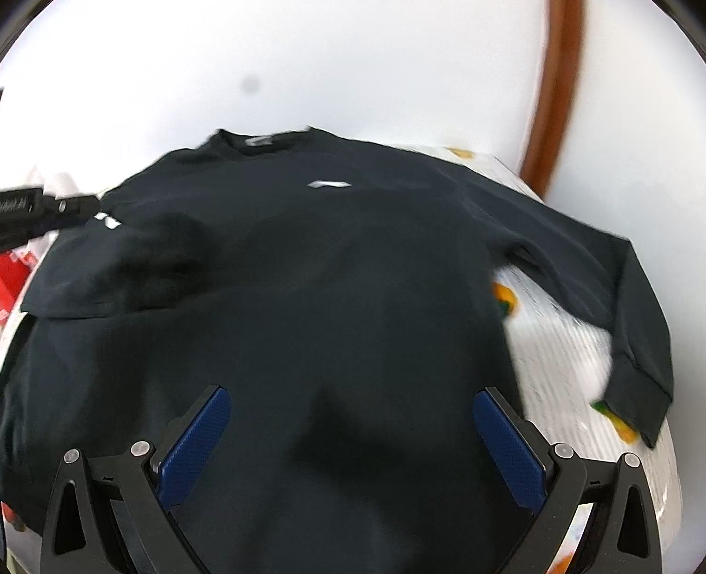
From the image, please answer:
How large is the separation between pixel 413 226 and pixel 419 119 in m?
0.329

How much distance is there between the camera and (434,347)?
0.176m

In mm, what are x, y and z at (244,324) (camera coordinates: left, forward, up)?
(74, 185, -25)

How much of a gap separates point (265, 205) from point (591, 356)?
37.1cm

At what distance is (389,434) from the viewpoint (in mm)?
141

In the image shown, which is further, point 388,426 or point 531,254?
point 531,254

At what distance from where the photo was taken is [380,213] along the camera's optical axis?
0.276 meters

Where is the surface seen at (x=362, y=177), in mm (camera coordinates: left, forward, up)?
(-13, 355, 142)

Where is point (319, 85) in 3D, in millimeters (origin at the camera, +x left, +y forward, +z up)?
(55, 402, 345)

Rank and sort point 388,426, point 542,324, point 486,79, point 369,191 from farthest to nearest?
point 486,79
point 369,191
point 542,324
point 388,426

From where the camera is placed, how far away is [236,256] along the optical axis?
242mm

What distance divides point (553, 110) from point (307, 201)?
51.6 centimetres

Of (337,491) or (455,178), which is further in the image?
(455,178)

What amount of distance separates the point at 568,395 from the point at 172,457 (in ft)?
0.843

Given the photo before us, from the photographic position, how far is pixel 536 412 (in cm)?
16.7

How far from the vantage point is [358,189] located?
0.312 meters

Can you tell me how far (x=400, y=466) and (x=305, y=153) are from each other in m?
0.420

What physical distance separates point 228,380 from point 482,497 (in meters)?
0.165

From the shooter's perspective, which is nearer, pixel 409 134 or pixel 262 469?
pixel 262 469

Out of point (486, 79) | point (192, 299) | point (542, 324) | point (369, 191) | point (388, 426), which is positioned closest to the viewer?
point (388, 426)

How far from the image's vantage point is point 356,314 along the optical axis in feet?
0.639

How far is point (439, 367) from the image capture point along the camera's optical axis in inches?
6.55

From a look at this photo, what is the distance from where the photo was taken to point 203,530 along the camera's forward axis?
0.096 metres
